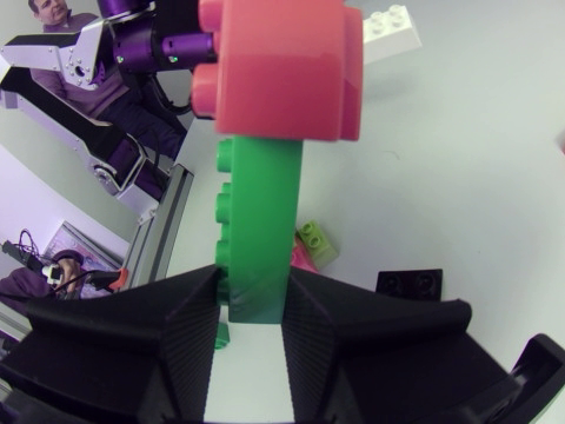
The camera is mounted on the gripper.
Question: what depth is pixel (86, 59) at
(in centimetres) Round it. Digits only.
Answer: 16

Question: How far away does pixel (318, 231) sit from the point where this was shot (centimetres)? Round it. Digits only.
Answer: 20

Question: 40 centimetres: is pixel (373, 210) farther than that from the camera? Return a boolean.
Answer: False

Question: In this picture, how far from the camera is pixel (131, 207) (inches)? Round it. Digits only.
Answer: 15

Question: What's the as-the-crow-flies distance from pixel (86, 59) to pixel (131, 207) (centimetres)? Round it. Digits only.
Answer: 28

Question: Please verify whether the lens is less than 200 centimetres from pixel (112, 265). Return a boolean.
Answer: True

